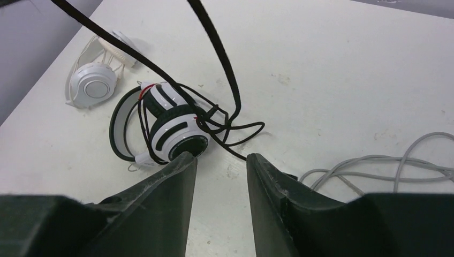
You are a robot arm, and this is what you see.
How far in the gripper's pointing direction does the small white headphones at (177, 136) lie beyond the fingertips? Answer in inches. Reply in plain English.
Answer:
4.9 in.
How far should you strafe to line up with the small white headphones at (177, 136)? Answer in inches. Reply in plain English.
Answer:
Maybe 2.6 in left.
